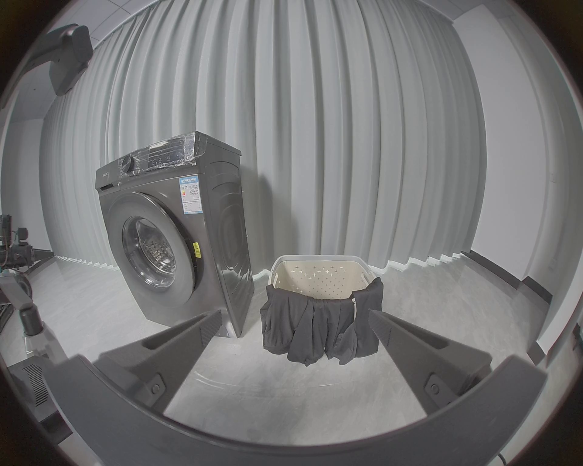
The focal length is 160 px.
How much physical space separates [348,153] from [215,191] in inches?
31.35

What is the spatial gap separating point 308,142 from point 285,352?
1.032 metres

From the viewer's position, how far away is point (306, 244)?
1063 millimetres

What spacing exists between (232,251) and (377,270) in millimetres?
1072

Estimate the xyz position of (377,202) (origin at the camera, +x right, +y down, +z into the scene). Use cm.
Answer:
(60.7, -21.5, 102.3)

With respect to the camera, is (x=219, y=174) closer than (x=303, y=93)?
Yes

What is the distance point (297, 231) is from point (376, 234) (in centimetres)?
58.7

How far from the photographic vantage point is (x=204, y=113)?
0.741 metres

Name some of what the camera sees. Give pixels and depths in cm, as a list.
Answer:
- basket (321, 276): 72.0 cm

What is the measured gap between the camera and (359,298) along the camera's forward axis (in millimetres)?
444

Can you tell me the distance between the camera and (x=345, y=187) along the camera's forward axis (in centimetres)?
94.1

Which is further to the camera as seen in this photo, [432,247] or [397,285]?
[432,247]

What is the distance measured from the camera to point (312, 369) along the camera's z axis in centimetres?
50.4

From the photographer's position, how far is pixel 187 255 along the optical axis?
0.427 m

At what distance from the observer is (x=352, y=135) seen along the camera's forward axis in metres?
0.874

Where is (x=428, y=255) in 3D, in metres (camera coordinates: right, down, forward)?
(1.275, 0.208, 1.176)

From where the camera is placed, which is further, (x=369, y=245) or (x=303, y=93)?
(x=369, y=245)

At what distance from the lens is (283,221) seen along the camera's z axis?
3.309 feet
